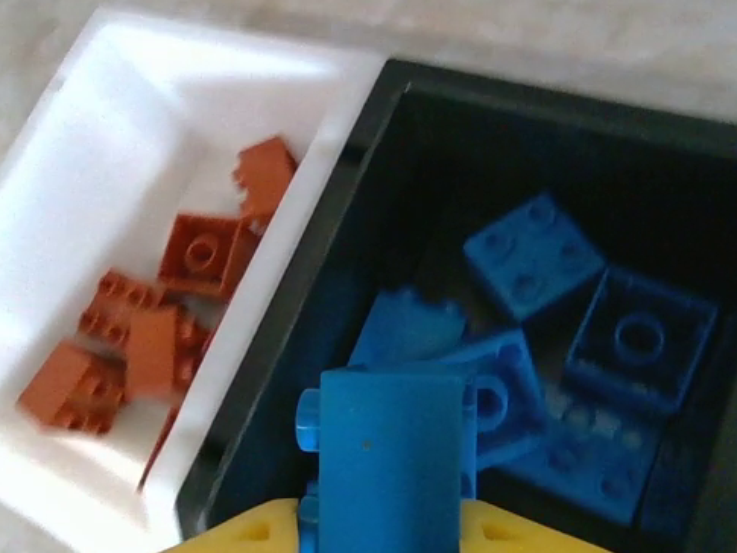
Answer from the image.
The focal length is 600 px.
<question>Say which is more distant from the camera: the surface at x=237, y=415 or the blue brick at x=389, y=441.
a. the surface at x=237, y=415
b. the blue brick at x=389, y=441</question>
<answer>a.</answer>
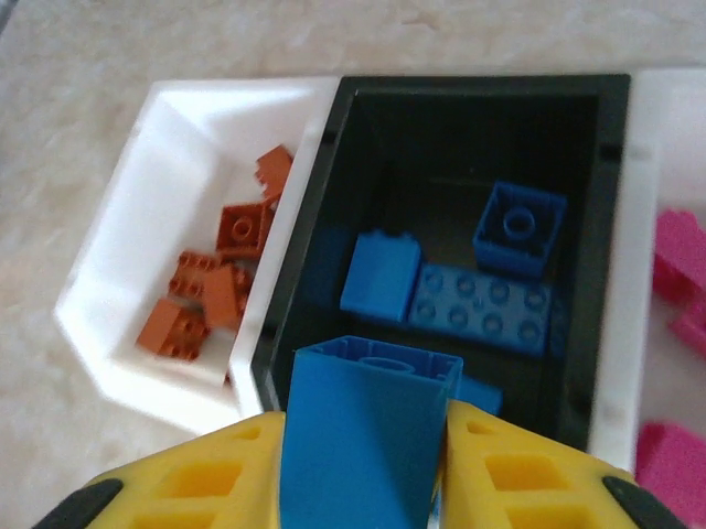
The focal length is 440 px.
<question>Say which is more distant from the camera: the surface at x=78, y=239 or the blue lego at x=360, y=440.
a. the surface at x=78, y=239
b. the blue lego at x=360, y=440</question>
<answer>a.</answer>
